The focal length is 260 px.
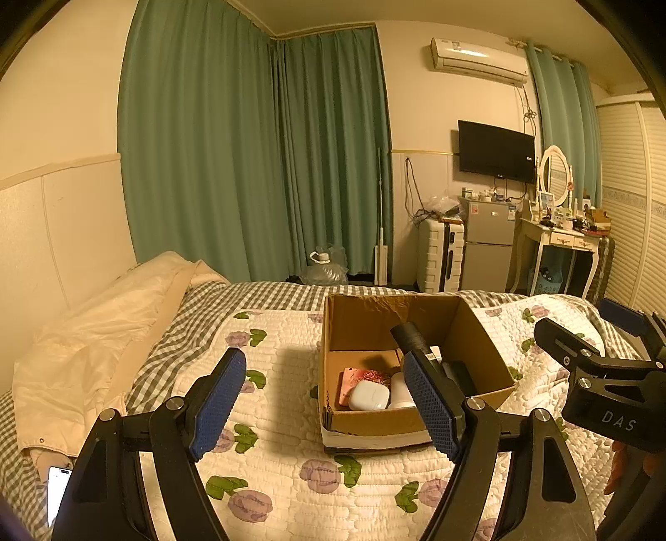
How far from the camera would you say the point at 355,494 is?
0.21 metres

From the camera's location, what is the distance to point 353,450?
0.822 ft

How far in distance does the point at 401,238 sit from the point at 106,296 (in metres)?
2.04

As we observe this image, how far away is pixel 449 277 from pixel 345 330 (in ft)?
5.07

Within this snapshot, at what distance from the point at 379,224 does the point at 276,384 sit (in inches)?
77.59

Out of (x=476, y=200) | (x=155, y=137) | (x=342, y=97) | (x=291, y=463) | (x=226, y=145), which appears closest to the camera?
(x=291, y=463)

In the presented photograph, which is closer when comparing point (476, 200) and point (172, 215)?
point (172, 215)

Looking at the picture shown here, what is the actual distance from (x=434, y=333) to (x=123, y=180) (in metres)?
1.08

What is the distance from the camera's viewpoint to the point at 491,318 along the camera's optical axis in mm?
437

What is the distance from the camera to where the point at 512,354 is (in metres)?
0.35

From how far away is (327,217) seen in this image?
2.21m

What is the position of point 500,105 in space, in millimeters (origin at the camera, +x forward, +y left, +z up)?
(1354, -1482, 1496)

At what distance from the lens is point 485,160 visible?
5.062ft

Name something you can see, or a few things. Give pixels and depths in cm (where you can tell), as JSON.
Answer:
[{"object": "bed stand green curtains", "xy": [258, 166], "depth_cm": 162.6}, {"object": "white earbud case", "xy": [369, 395], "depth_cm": 29.8}, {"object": "phone", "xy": [58, 487]}, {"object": "dressing table", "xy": [563, 242]}, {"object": "cream duvet", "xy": [95, 333]}, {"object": "small fridge", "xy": [487, 245], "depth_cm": 152.2}]

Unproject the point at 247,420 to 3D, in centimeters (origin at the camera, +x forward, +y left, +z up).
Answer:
(28.0, 9.5, -17.0)

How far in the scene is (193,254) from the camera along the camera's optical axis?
1161 mm

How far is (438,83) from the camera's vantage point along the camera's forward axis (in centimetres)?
145.7

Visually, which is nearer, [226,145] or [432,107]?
[226,145]
